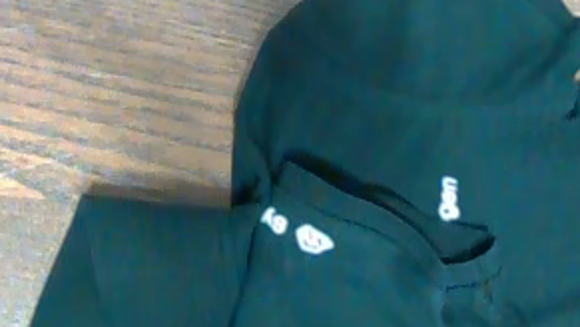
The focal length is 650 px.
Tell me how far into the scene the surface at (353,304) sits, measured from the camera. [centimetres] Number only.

33.4

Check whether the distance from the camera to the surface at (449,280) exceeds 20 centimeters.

Yes

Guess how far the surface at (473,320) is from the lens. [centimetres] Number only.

34.0

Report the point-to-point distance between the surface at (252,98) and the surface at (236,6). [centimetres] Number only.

5.9

